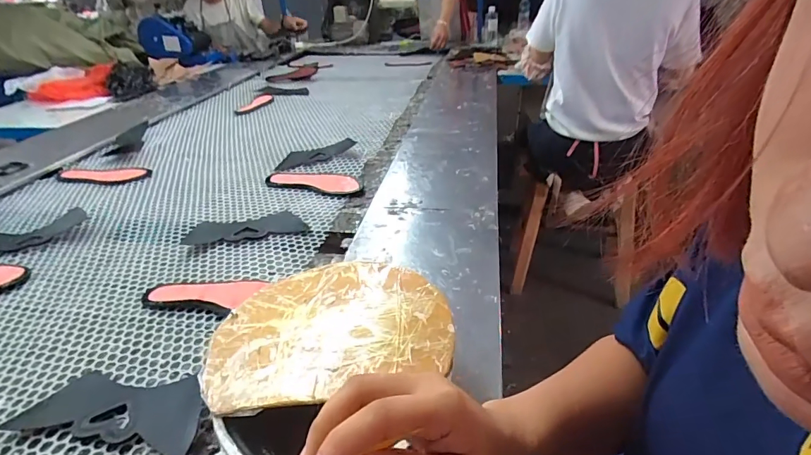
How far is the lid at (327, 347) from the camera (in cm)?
44.3
